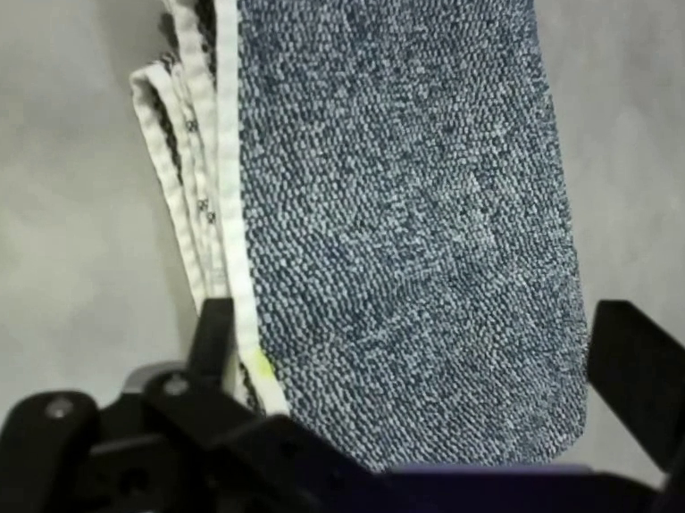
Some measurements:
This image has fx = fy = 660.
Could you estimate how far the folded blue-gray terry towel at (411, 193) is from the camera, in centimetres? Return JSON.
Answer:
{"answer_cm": 25.9}
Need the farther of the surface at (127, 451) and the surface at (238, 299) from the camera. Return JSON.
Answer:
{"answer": "surface at (238, 299)"}
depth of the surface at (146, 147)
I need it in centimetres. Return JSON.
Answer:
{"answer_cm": 22.1}
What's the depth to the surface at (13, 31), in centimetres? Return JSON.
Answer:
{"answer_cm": 19.0}
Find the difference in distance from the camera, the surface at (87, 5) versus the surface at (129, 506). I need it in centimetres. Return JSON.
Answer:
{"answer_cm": 9.4}
